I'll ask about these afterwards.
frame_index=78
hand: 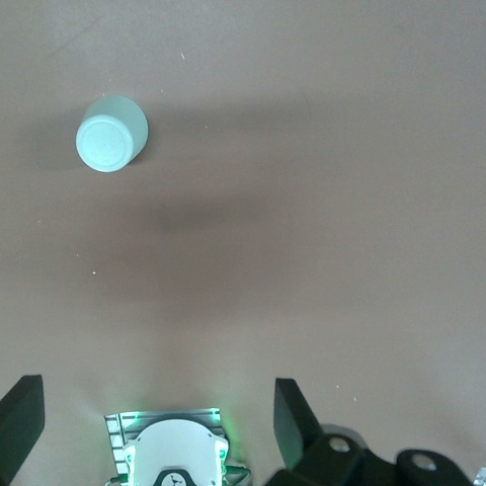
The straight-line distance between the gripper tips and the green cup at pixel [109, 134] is 11.0 inches.
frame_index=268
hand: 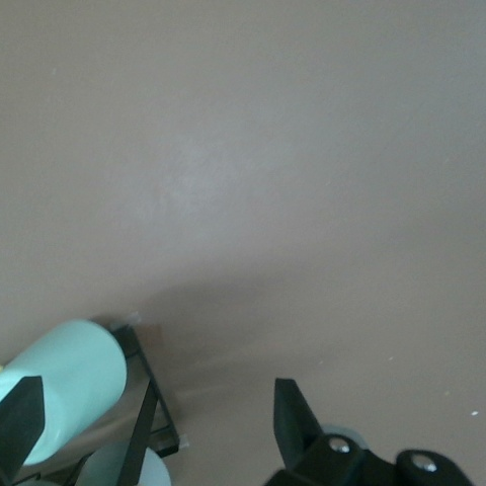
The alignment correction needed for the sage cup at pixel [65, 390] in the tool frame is 2.6 inches left and 1.5 inches down.
